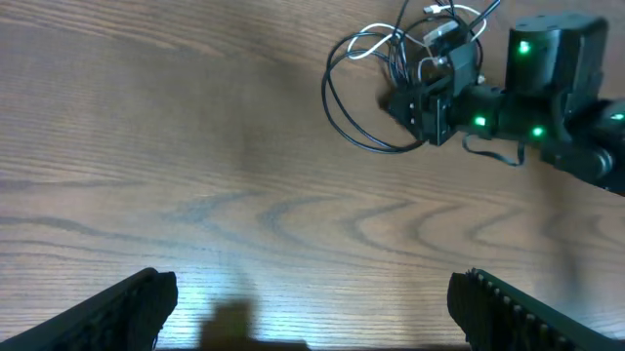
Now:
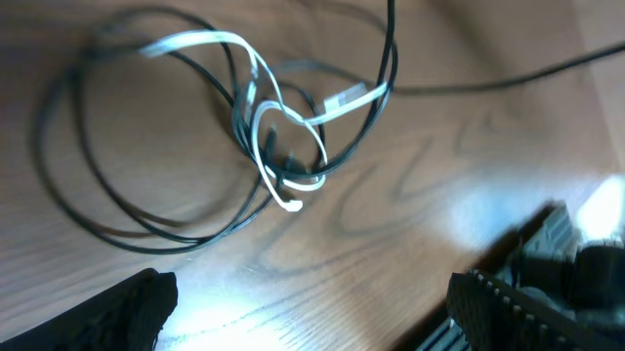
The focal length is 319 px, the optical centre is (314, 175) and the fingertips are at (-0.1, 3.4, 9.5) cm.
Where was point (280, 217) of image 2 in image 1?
[379, 204]
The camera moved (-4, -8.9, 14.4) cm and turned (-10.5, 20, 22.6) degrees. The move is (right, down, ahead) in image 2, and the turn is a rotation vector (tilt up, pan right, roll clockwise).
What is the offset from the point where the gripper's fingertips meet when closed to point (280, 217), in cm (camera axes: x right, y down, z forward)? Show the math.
Same point in image 1: (379, 204)
Lens distortion: small
With the camera's turn undone = (379, 204) rotated by (10.5, -20, -22.6) degrees = (264, 141)
Disparity in y = 141 − 217 = -76 px
Pixels from centre = 141 − 175 = -34 px
Depth = (focal length × move down − pixels from centre × move ahead) / disparity = (319 × (-8.9) − (-34) × 14.4) / (-76) = (-2839.1 − (-489.6)) / (-76) = -2349.5 / (-76) = 30.9 cm
Right of the camera = (x − centre x) × depth / focal length = (280 − 314) × 30.9 / 319 = -3.3 cm
Down from the camera = (y − centre y) × depth / focal length = (217 − 175) × 30.9 / 319 = 4.1 cm
Offset = (right, down, depth) − fingertips = (-3.3, 4.1, 30.9) − (-0.1, 3.4, 9.5) = (-3.2, 0.7, 21.4) cm
Between the fingers? no
